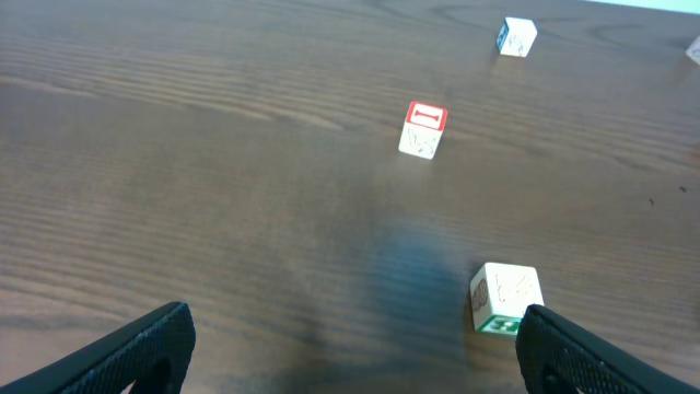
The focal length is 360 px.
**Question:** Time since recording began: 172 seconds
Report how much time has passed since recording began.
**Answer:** 172 seconds

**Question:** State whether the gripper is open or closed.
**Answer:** Open

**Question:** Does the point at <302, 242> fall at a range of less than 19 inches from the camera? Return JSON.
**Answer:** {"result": true}

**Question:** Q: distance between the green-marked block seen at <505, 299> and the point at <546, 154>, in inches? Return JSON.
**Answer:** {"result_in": 6.8}

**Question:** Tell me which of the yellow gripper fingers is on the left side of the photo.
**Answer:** There is a gripper finger at the lower left, but the fingers are black, not yellow.

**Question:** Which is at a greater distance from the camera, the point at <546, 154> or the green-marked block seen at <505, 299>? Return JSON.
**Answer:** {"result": "point at <546, 154>"}

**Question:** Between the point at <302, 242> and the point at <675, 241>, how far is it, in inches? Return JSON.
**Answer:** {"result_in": 10.8}

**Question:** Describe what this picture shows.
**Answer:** A few small white blocks with coloured markings are spread out on a dark wood-grain surface, with two black gripper fingers reaching in from the bottom.

